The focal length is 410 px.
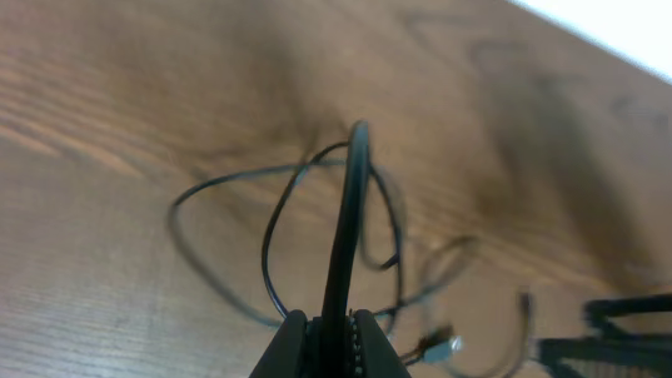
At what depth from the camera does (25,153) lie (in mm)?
297

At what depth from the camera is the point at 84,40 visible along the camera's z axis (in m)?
0.327

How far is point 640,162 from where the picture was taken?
0.554 metres

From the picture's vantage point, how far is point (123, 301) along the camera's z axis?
0.984 feet

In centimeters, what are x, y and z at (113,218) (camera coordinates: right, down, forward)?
(-17.2, 2.3, 30.9)

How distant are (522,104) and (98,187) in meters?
0.459

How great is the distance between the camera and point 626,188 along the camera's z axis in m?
0.532

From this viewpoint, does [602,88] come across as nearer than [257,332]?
No

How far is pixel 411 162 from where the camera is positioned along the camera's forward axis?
0.418 meters

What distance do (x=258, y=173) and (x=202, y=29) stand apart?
0.463 feet

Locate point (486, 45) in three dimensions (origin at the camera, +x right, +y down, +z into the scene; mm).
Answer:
(181, -173, 491)

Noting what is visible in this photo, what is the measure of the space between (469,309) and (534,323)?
3.39 inches

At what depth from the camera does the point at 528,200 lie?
466 millimetres

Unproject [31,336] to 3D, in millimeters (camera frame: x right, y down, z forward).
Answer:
(-211, 102, 276)

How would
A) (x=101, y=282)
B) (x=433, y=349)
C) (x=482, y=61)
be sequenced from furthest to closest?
(x=482, y=61), (x=433, y=349), (x=101, y=282)

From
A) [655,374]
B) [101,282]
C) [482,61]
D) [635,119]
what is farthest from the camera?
[635,119]

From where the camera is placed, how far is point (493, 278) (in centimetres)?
42.6

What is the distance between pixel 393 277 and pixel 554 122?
30.2 centimetres

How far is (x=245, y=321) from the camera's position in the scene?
0.329 meters

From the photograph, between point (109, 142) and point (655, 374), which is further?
point (109, 142)

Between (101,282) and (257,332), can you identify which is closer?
(101,282)

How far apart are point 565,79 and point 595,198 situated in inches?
6.24

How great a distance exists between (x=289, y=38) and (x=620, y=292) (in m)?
0.483
